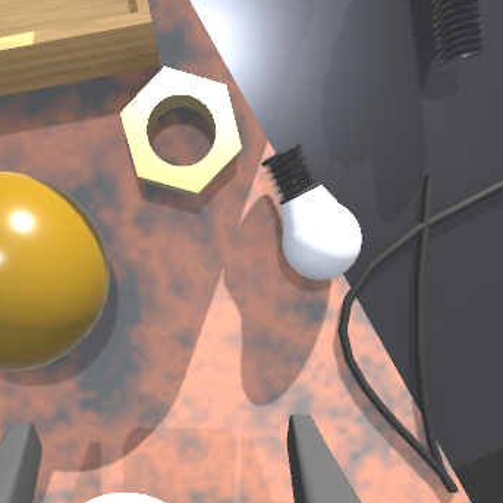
- The bulb vs the nut, closer to tool tip?
- The bulb.
- The ball: left or right of the hand?
- Left.
- Determine if the end effector, advanced 180 millimeters along its pointing direction, would still be short of the surface at (365, 339).
- No.
- How far left or right of the fingertips is the surface at (364, 141), in mm?
- 74 millimeters right.
- By how much should the gripper move forward to bring its tips level with the surface at (364, 141), in mm?
- 141 millimeters.
- How far forward must the end effector still travel before its fingertips draw even with the ball, in mm?
- 59 millimeters.
